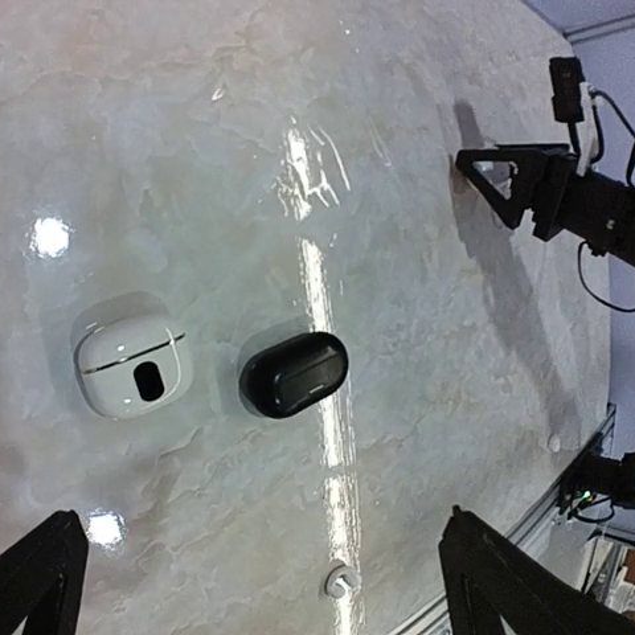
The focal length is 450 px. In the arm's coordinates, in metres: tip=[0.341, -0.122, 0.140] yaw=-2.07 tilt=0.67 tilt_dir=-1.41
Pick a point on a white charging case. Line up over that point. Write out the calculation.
White charging case: pixel (134, 363)
Where the gripper would land: (120, 417)
Error right in the picture ≈ 0.007 m
Error up in the picture ≈ 0.025 m
Picture right, in the arm's axes = (cos(yaw), sin(yaw)) = (cos(-2.07), sin(-2.07)) = (-0.479, -0.878)
Picture up, in the arm's axes = (-sin(yaw), cos(yaw)) = (0.878, -0.479)
Move = error right × picture right + error up × picture up = 0.007 × (-0.479, -0.878) + 0.025 × (0.878, -0.479) = (0.019, -0.018) m
Goal = tip + move = (0.341, -0.122) + (0.019, -0.018) = (0.360, -0.140) m
Length of the move = √(0.019² + (-0.018)²) = 0.026 m
Lined up already (within 0.02 m)? 0.026 ≥ 0.02, so no
